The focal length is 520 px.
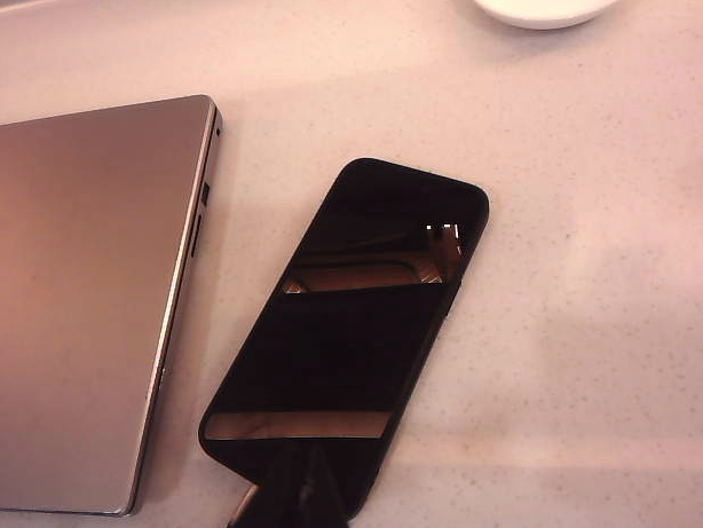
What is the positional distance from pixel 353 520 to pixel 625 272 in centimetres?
15.7

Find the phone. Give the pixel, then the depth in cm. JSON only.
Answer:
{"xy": [347, 337], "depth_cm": 23.4}

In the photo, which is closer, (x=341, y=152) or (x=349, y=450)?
(x=349, y=450)

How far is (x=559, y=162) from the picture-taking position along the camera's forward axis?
0.263 m

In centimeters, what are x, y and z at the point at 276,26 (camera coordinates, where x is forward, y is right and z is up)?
(36.2, -5.2, 16.4)

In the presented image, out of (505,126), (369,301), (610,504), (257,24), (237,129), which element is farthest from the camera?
(257,24)

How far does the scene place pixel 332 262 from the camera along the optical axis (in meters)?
0.253

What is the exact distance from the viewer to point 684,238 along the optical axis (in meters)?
0.231

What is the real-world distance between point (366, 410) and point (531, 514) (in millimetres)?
73

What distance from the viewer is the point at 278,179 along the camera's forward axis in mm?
299

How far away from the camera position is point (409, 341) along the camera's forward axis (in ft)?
0.745

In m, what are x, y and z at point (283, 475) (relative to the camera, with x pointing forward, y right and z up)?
(0.088, -0.011, -0.036)

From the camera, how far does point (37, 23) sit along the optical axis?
436 millimetres

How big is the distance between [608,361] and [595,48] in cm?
17.9

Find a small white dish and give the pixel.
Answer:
[547, 7]

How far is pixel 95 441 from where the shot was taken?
0.227 meters

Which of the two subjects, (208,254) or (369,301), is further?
(208,254)

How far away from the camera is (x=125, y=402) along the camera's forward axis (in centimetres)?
23.3

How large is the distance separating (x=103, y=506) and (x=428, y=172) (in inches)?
8.47
